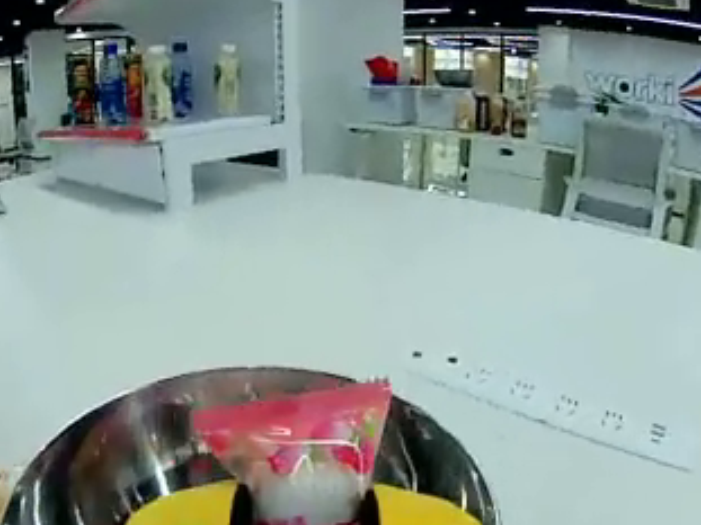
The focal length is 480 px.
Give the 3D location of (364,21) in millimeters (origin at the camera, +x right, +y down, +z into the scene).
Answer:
(118, -1604, 2887)

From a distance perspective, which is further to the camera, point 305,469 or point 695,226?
point 695,226

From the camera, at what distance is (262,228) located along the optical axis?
2.586 feet

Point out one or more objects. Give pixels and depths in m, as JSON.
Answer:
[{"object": "shiny round steel bowl", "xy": [77, 494], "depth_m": 0.167}, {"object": "glossy pink marshmallow packet", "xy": [298, 472], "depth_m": 0.102}]

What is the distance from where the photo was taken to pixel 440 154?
3026 millimetres

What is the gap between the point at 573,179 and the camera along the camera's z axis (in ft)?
6.537

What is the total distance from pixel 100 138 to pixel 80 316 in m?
0.615

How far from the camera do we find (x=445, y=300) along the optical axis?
53.5 centimetres

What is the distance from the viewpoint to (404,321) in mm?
490

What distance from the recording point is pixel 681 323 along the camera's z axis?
46.8 cm

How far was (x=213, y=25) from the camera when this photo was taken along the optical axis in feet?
3.533

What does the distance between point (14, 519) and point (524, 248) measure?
2.312 ft

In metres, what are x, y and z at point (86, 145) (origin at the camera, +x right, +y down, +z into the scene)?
(-0.658, -0.298, 1.039)

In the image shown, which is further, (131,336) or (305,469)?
(131,336)

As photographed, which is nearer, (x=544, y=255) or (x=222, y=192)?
(x=544, y=255)

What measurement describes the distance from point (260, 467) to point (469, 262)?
1.897 feet

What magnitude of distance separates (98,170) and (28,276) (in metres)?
0.556

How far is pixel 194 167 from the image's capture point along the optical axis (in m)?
1.352
